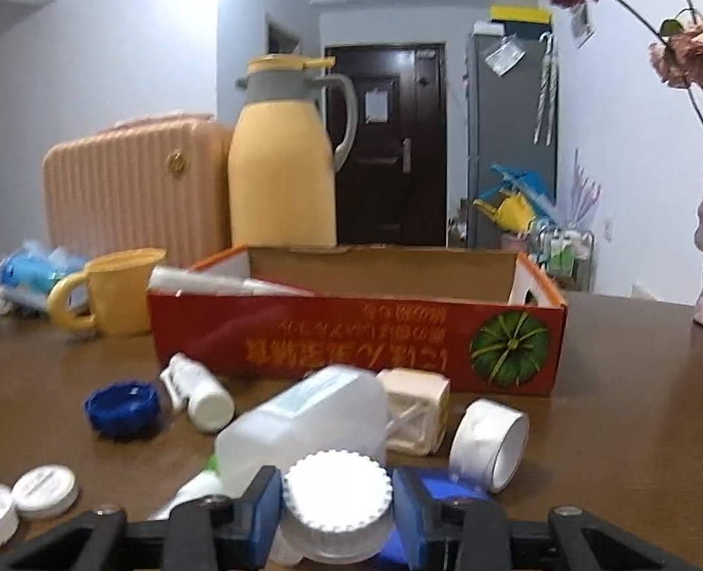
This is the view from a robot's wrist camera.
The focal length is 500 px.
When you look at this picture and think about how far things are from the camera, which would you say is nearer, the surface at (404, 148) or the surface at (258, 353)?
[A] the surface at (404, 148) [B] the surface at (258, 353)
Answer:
B
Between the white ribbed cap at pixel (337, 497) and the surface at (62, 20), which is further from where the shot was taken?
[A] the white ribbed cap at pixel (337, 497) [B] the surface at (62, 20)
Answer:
B
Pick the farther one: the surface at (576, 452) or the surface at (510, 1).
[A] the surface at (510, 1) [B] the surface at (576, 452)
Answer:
A
